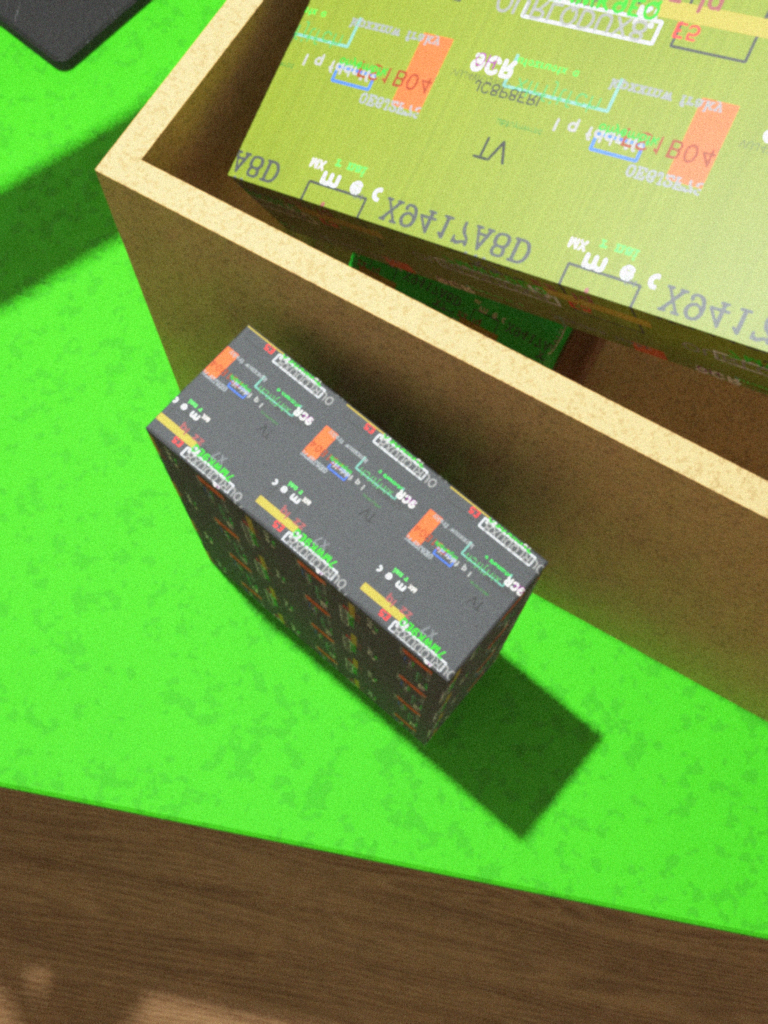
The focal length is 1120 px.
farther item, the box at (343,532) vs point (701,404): point (701,404)
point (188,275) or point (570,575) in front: point (188,275)
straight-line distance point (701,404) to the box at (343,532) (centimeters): 30.6
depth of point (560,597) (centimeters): 59.5
